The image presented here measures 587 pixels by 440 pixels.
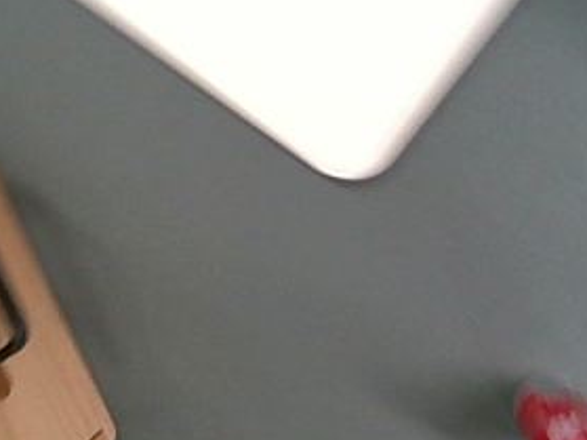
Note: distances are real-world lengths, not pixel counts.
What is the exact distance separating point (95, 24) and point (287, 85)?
14.4cm

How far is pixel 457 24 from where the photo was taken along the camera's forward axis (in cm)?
57.2

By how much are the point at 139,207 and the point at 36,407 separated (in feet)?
0.53

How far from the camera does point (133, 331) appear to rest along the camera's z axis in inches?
24.17

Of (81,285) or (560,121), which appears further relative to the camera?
(81,285)

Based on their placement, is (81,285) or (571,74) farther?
(81,285)

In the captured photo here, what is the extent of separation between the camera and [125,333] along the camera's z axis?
2.017 feet

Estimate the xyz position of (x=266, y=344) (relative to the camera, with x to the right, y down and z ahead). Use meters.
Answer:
(-0.021, 0.094, 0.606)

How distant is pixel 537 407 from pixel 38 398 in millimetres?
339

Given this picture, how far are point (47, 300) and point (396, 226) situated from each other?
0.27 m

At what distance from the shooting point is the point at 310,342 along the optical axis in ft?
1.98

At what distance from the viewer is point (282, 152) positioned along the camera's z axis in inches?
23.27

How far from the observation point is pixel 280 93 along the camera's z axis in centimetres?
58.6

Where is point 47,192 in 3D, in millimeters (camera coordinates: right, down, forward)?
(-183, -19, 609)

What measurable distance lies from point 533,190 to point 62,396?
366mm

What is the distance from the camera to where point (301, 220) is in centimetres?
59.4

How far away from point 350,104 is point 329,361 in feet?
0.62

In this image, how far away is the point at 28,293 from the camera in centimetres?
58.5

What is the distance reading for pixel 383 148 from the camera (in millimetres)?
584

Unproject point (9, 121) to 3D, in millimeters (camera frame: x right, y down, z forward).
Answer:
(-209, -72, 606)
